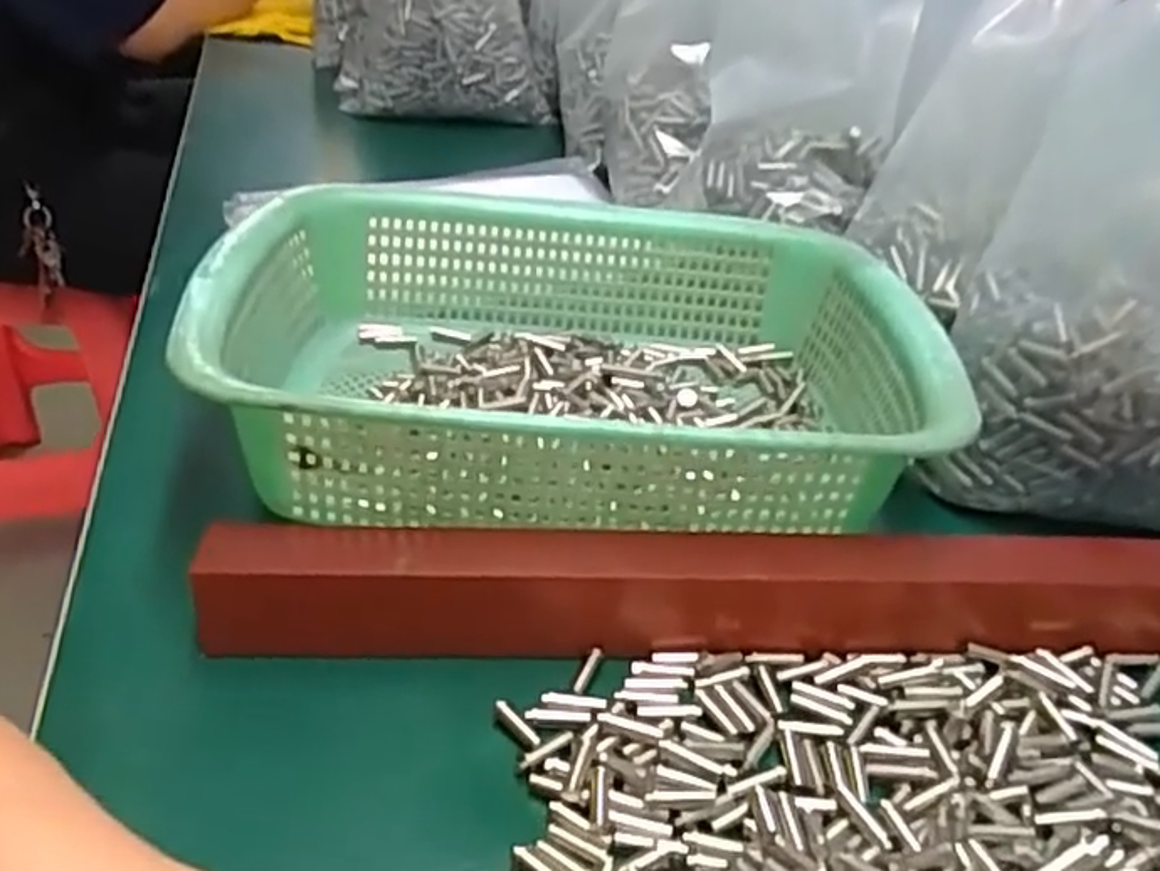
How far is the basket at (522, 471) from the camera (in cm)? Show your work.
Edge pixels: (163, 354), (977, 400)
Actual span ≈ 36.3 cm
Apparent span = √((977 − 163)² + (400 − 354)²) = 815 px
Focal length ≈ 1010 px
Depth = focal length × actual span / apparent span = 1010 × 36.3 / 815 = 45.0 cm
